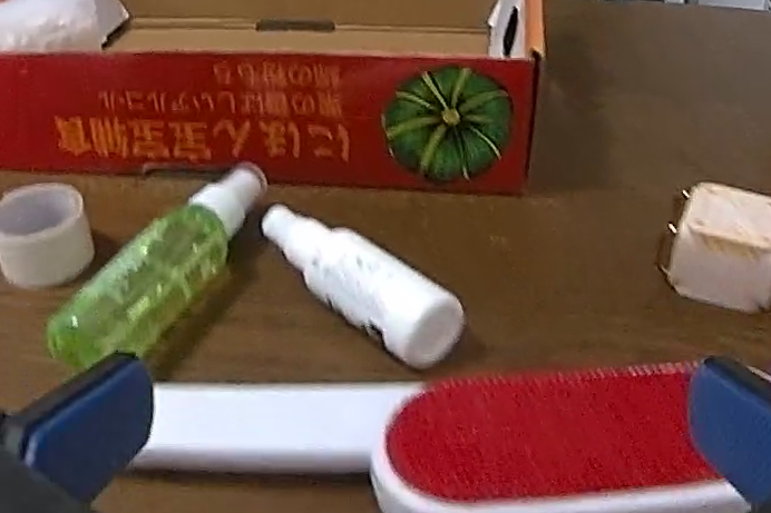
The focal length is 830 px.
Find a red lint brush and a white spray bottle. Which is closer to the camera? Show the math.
Red lint brush: at (534, 450), depth ~ 22.2 cm
White spray bottle: at (367, 283), depth ~ 29.4 cm
Compare the depths: 22.2 < 29.4
Closer: red lint brush
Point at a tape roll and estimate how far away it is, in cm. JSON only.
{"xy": [40, 235], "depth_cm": 31.9}
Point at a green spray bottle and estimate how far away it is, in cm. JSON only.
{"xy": [149, 283], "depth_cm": 29.0}
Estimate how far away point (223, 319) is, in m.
0.314
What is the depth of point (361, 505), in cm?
23.7
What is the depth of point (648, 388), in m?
0.240
